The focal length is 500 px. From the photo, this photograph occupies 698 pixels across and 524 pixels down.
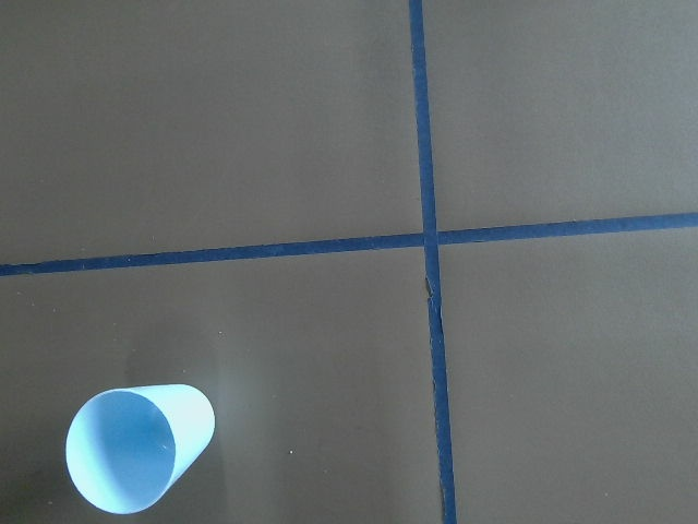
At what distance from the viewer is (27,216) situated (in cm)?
43.2

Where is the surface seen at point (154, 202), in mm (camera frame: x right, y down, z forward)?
(-162, -48, 416)

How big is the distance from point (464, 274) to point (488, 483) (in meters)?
0.15

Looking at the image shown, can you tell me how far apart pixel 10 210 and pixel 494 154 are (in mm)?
408

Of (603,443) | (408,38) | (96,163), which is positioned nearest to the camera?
(603,443)

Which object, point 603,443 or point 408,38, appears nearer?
point 603,443

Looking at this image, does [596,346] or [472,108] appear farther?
[472,108]

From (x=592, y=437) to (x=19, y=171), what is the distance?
50.8 cm

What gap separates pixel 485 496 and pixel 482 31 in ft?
1.14

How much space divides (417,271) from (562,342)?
0.12 meters

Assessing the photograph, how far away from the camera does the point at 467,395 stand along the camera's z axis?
1.218 ft

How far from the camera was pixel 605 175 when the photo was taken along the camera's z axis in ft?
1.21

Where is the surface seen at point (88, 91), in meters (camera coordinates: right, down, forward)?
(-0.224, -0.145, 0.431)

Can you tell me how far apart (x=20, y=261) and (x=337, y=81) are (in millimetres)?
309

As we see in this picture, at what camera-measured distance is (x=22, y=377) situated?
0.42 meters

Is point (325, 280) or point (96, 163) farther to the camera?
point (96, 163)

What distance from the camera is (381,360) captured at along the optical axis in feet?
1.25

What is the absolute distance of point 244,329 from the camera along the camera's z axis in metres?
0.40

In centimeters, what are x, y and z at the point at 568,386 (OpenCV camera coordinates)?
(15.7, 9.1, 36.2)

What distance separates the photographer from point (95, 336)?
0.41 metres

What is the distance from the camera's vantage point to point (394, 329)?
1.253ft

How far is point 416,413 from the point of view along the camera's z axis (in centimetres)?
37.6

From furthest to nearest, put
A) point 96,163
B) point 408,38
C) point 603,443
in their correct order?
1. point 96,163
2. point 408,38
3. point 603,443
